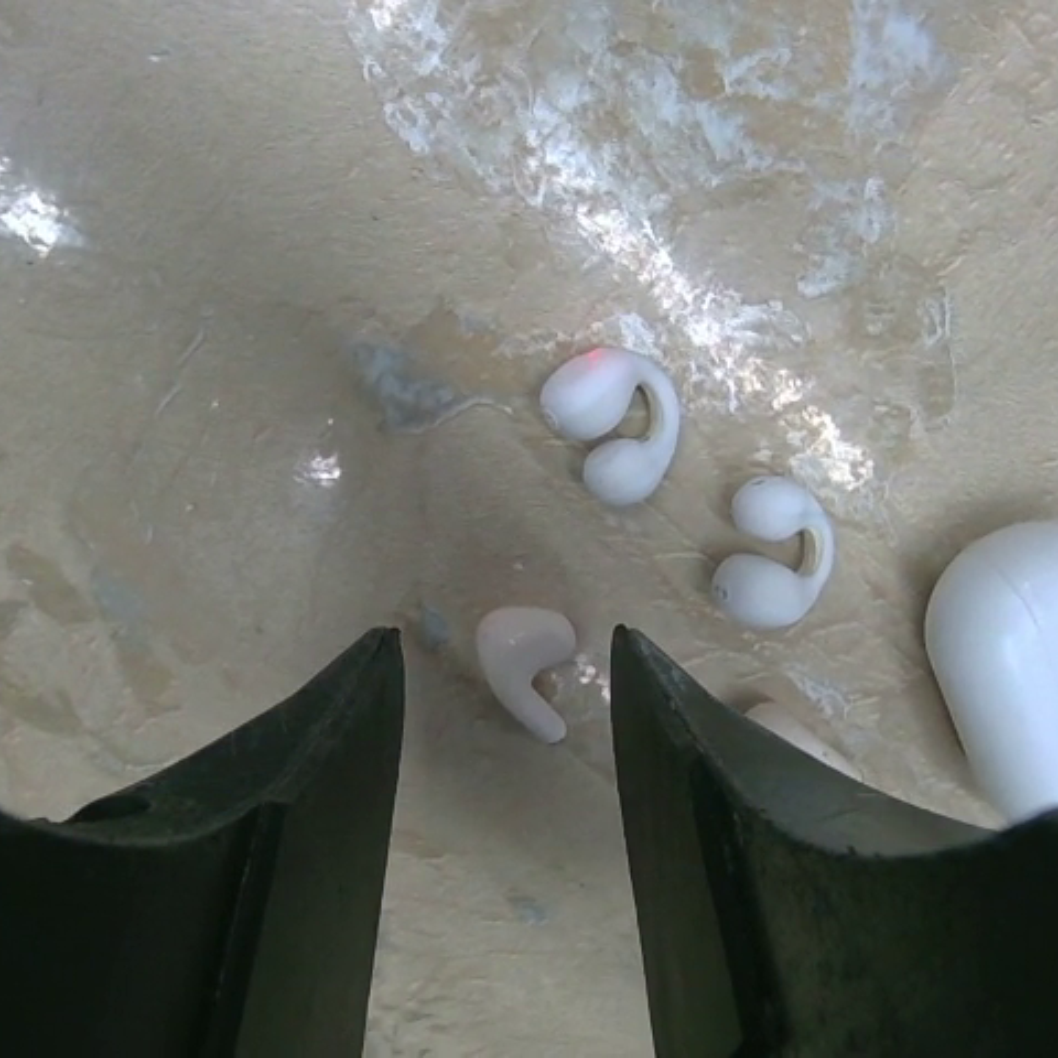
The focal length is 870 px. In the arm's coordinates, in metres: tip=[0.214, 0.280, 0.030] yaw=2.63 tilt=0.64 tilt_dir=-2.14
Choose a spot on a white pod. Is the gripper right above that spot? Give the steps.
White pod: at (523, 640)
Where the gripper would land: (502, 610)
Offset right in the picture ≈ 0.004 m
Offset up in the picture ≈ -0.007 m
Picture right, in the arm's axes = (cos(yaw), sin(yaw)) = (cos(2.63), sin(2.63)) = (-0.872, 0.490)
Picture up, in the arm's axes = (-sin(yaw), cos(yaw)) = (-0.490, -0.872)
Move = offset right × picture right + offset up × picture up = 0.004 × (-0.872, 0.490) + (-0.007) × (-0.490, -0.872) = (0.000, 0.008) m
Goal = tip + move = (0.214, 0.280) + (0.000, 0.008) = (0.214, 0.288) m
Distance to move = √(0.000² + 0.008²) = 0.008 m
Lined up (within 0.02 m)? 0.008 < 0.02, so yes
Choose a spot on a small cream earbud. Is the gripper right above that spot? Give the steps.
Small cream earbud: at (587, 397)
Where the gripper would land: (502, 610)
Offset right in the picture ≈ 0.013 m
Offset up in the picture ≈ 0.042 m
Picture right, in the arm's axes = (cos(yaw), sin(yaw)) = (cos(2.63), sin(2.63)) = (-0.872, 0.490)
Picture up, in the arm's axes = (-sin(yaw), cos(yaw)) = (-0.490, -0.872)
Move = offset right × picture right + offset up × picture up = 0.013 × (-0.872, 0.490) + 0.042 × (-0.490, -0.872) = (-0.032, -0.030) m
Goal = tip + move = (0.214, 0.280) + (-0.032, -0.030) = (0.182, 0.250) m
Distance to move = √((-0.032)² + (-0.030)²) = 0.044 m
Lined up (within 0.02 m)? 0.044 ≥ 0.02, so no
